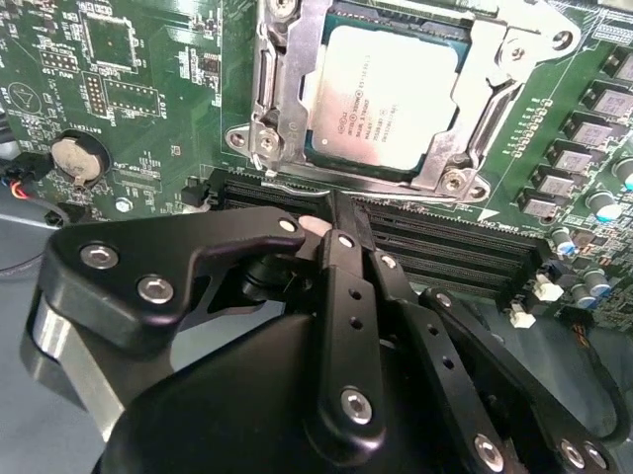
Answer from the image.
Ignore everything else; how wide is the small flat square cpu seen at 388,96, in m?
About 0.046 m
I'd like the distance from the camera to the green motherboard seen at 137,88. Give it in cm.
About 14.2 cm
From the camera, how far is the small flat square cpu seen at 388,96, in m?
About 0.124 m
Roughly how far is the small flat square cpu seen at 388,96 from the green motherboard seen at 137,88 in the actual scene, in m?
About 0.090 m
